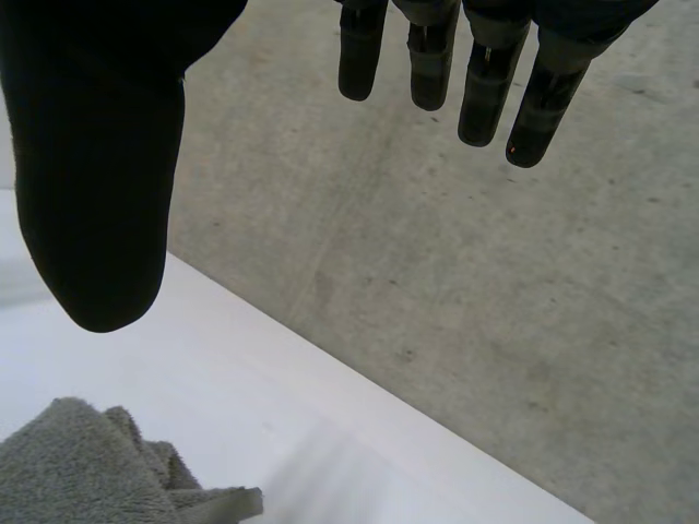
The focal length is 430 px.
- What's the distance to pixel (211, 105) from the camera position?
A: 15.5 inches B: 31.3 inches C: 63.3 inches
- B
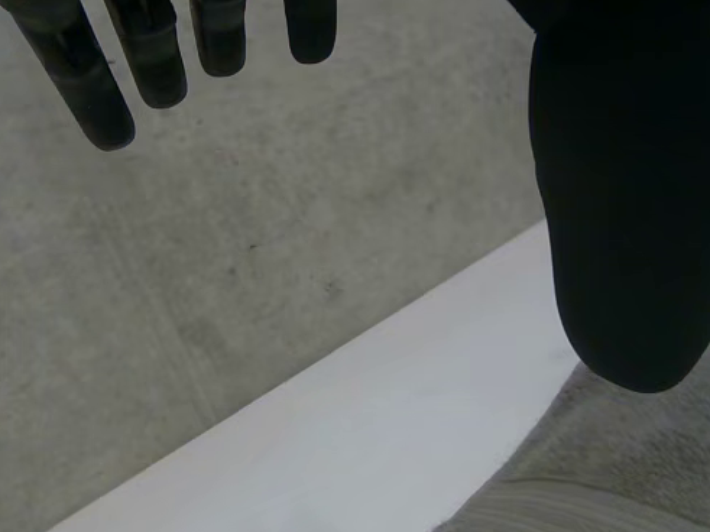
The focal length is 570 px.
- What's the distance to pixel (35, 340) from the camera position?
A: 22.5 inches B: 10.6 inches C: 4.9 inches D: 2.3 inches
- A
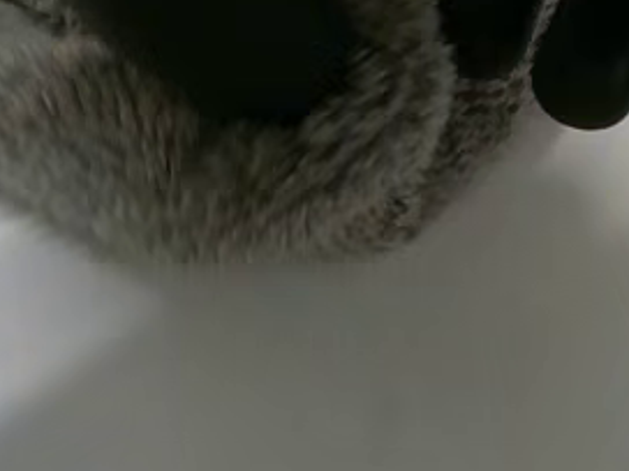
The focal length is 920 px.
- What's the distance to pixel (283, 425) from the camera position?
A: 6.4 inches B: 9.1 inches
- A
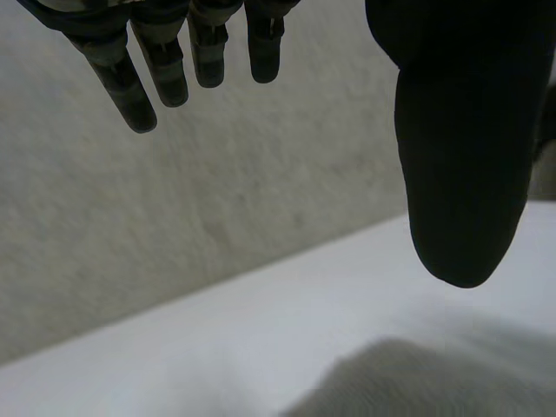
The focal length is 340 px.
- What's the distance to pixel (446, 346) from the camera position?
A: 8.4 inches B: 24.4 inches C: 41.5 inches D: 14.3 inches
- D
